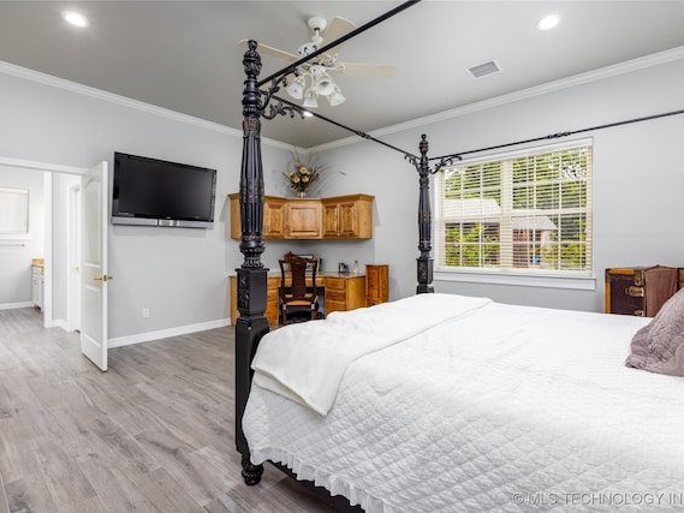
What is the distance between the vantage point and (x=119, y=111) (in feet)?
14.0

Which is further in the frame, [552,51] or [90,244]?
[90,244]

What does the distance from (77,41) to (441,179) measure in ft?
13.3

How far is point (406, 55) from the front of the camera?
10.6 ft

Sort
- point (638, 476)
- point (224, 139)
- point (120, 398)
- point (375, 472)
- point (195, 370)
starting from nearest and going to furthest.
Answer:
point (638, 476)
point (375, 472)
point (120, 398)
point (195, 370)
point (224, 139)

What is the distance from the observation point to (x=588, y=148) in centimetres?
360

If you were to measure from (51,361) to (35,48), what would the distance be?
9.99ft

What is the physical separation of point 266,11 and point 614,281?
141 inches

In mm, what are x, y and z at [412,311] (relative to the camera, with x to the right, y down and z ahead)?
(453, 353, 2229)

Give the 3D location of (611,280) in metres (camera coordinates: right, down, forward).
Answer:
(2.33, 0.21, 3.00)

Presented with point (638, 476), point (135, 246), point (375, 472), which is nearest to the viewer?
point (638, 476)

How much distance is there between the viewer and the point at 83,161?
13.2 feet

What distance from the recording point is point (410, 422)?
119 centimetres

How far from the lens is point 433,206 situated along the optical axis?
4.72 metres

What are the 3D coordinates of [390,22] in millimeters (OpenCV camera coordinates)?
(379, -1844, 2755)

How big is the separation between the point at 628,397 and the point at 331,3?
2861 mm

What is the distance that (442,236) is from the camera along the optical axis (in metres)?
4.72

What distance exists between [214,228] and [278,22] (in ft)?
10.3

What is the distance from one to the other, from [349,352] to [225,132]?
4.75m

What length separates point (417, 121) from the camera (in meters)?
4.84

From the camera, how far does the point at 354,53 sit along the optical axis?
319 cm

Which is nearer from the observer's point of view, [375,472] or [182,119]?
[375,472]

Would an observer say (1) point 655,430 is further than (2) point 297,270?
No
